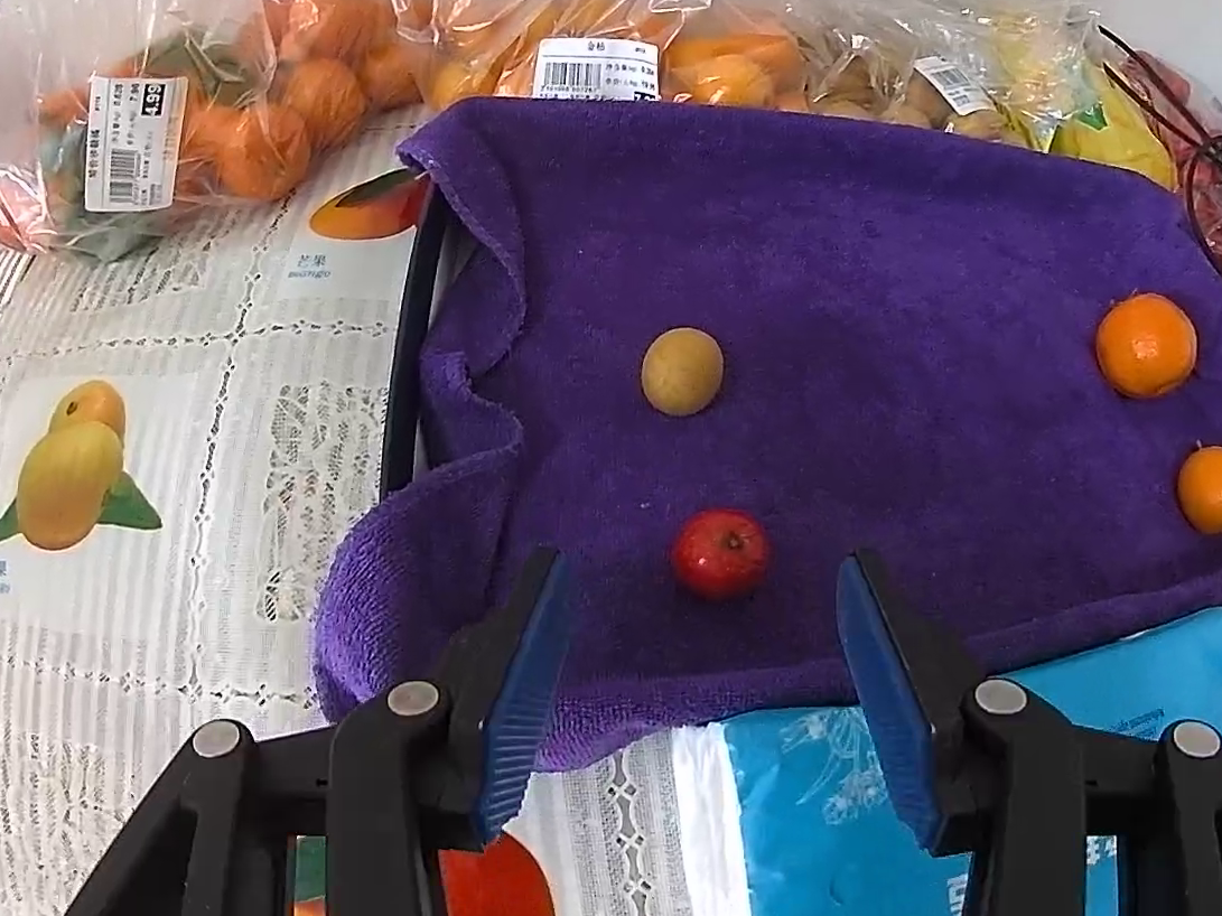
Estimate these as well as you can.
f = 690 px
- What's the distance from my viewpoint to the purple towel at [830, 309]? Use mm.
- Roughly 244 mm.
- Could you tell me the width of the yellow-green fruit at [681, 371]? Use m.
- Roughly 0.024 m.
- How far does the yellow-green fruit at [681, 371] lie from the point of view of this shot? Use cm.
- Roughly 19.6 cm.
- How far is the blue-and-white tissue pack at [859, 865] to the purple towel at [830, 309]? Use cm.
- Roughly 18.4 cm.
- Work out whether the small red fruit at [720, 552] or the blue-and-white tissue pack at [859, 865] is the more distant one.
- The small red fruit.
